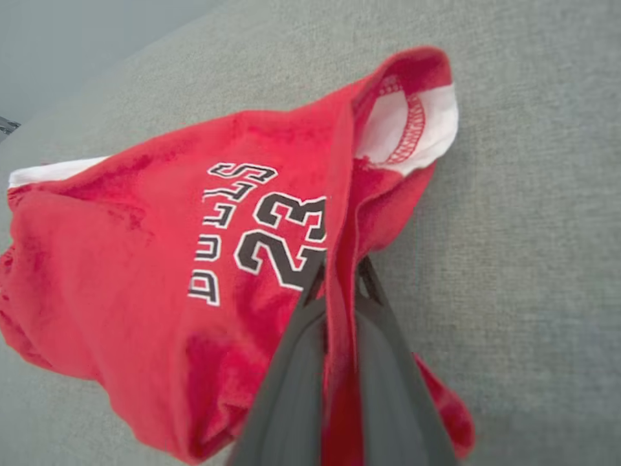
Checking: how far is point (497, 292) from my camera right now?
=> approximately 10.8 centimeters
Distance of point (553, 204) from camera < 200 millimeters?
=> yes
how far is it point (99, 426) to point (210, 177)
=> approximately 17.0 centimeters
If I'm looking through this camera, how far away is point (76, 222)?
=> approximately 18.7 centimeters
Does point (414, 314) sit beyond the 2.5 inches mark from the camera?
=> yes
